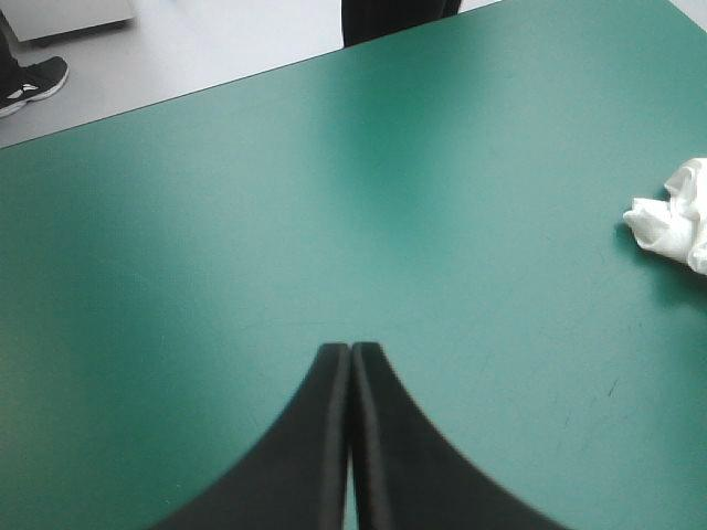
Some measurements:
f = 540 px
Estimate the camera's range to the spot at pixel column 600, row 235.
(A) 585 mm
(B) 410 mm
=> (A) 585 mm
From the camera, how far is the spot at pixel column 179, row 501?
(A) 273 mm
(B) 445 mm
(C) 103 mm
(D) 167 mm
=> (B) 445 mm
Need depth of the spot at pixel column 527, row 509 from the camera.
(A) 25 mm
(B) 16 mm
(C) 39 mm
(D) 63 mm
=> (D) 63 mm
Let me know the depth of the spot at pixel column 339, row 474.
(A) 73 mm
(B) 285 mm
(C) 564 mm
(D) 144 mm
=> (A) 73 mm
